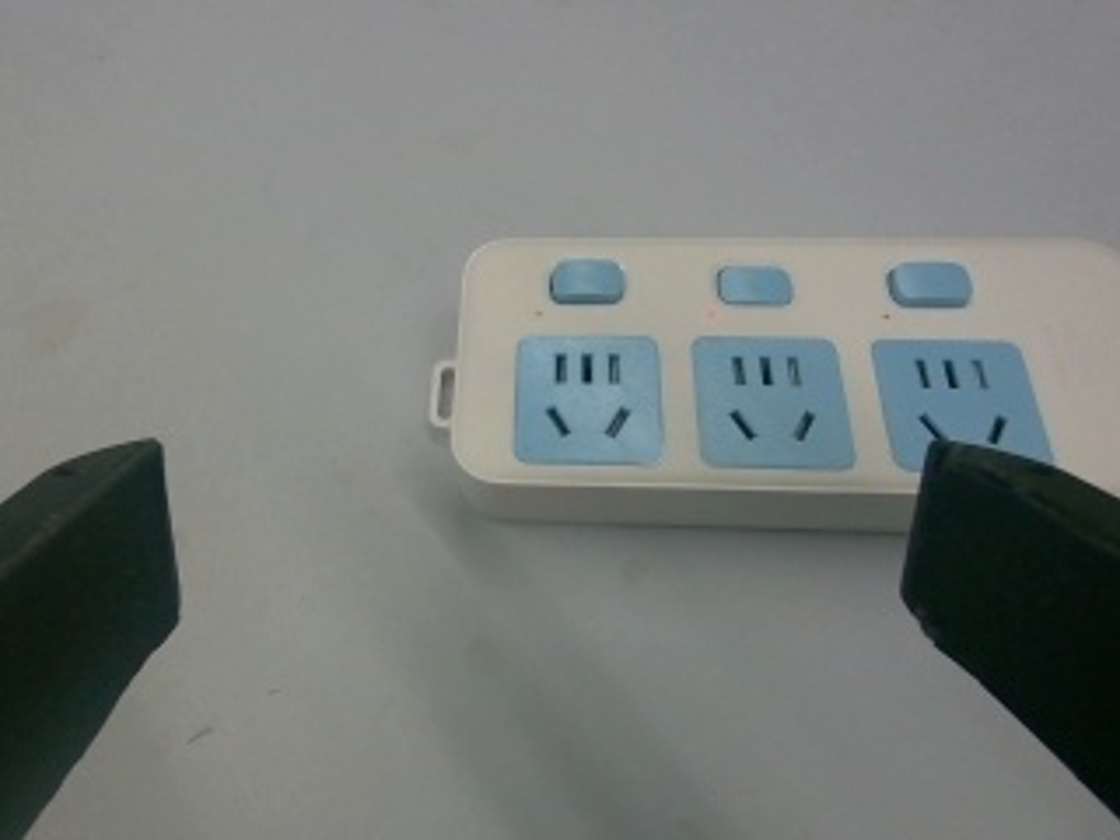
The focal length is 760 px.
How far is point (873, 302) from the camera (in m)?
0.186
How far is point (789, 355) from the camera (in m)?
0.181
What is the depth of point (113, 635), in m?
0.079
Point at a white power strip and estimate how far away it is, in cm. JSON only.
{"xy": [691, 379], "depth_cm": 18.0}
